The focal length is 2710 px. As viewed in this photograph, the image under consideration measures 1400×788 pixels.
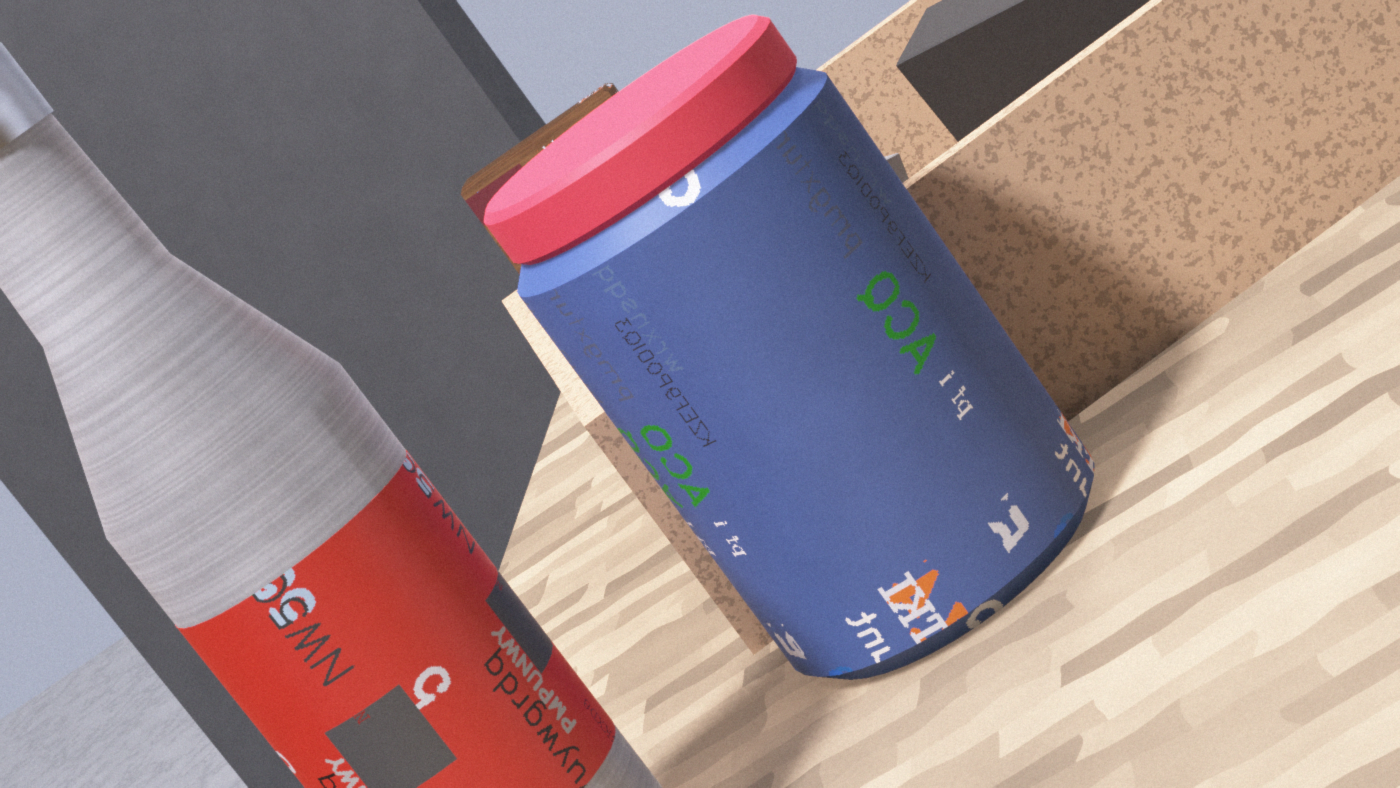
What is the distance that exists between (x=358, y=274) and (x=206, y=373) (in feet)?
7.850

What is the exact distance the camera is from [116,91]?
286.7cm

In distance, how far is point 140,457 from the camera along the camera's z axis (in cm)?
53.7

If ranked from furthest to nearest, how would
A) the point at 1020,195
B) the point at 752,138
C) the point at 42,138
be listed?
the point at 1020,195
the point at 752,138
the point at 42,138

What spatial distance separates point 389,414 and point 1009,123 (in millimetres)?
2311

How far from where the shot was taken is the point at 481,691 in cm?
55.2

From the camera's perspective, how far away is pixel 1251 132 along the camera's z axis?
69.8cm

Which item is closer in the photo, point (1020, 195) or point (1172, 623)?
point (1172, 623)

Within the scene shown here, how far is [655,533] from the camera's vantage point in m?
0.859

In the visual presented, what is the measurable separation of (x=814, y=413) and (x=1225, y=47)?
0.171 metres

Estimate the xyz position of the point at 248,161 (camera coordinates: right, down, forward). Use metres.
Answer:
(-0.480, -0.247, 2.882)

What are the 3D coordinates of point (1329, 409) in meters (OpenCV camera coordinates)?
(0.139, 0.003, 0.599)

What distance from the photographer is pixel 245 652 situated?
547mm

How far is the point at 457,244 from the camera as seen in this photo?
2.897 meters

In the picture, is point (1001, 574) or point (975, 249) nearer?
point (1001, 574)

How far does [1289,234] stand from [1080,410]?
0.071 metres

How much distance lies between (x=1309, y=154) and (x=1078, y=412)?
9.0 centimetres

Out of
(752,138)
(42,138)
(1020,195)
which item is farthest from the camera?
(1020,195)

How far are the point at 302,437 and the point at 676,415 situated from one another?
0.100 meters

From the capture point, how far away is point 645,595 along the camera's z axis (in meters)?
0.807

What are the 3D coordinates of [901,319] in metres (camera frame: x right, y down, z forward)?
(0.045, -0.017, 0.605)

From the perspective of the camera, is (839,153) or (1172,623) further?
(839,153)

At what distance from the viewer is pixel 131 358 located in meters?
0.538
